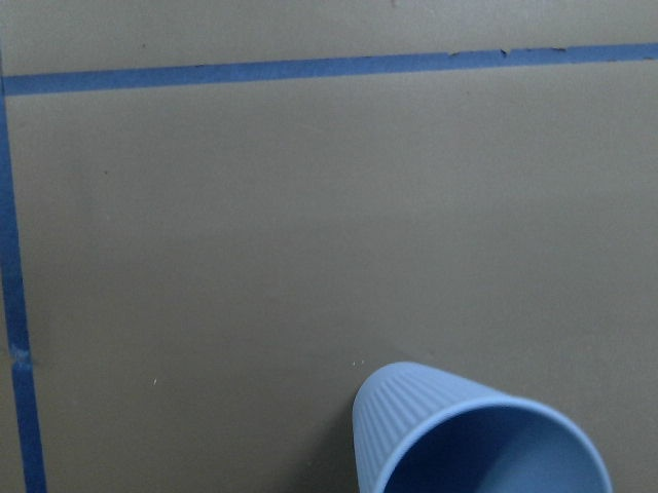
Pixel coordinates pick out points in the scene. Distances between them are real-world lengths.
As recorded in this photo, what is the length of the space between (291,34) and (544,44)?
14.2 centimetres

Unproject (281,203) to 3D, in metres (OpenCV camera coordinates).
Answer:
(-0.025, -0.024, 0.250)

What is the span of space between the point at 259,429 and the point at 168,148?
0.152 meters

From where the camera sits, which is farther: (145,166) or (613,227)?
(613,227)

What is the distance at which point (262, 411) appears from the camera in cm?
24.7

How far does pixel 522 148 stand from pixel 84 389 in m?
0.263

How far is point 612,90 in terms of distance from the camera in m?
0.273

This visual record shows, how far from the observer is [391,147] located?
257 millimetres

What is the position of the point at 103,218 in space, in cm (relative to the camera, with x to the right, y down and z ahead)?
(-11.3, -1.6, 23.9)

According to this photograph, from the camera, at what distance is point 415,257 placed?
10.15 inches

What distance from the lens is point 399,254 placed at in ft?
0.842

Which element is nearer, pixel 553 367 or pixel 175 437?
pixel 175 437

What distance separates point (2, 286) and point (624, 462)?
1.134 ft

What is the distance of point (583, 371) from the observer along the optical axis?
26.9cm

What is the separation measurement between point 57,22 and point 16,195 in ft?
0.292

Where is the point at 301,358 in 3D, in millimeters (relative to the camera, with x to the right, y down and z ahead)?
(-14, 57, 250)

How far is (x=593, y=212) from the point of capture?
27.1 cm

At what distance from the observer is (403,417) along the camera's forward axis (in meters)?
0.198

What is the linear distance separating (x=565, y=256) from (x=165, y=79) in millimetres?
236

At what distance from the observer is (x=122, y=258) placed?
240 millimetres
